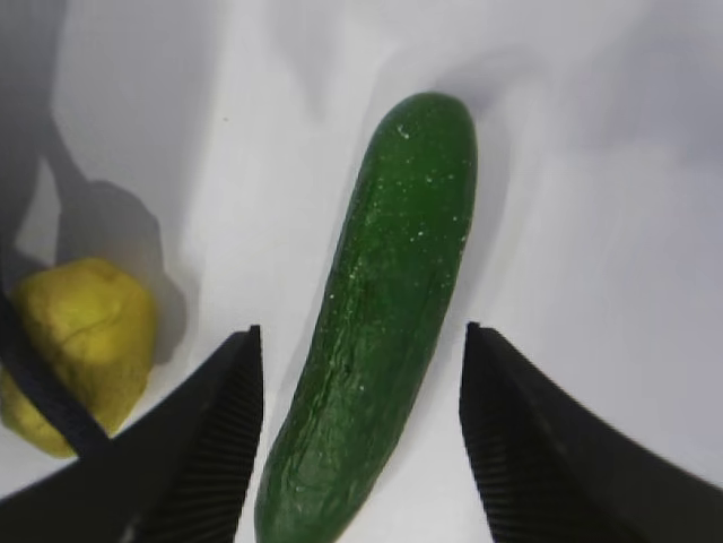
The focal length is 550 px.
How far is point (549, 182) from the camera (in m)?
0.197
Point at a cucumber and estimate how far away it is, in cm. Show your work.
Position in the image: (390, 285)
Edges: (321, 309), (435, 345)
Apparent size = √((435 - 321)² + (345 - 309)²) = 120 px
Actual size ≈ 3.8 cm
Distance = focal length · actual size / apparent size = 550 · 3.8 / 120 = 17.4 cm
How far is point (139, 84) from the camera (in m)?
0.210
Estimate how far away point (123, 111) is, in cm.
21.1
